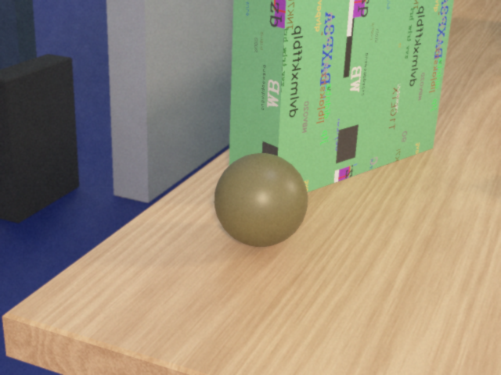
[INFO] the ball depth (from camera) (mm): 469
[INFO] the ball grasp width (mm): 58
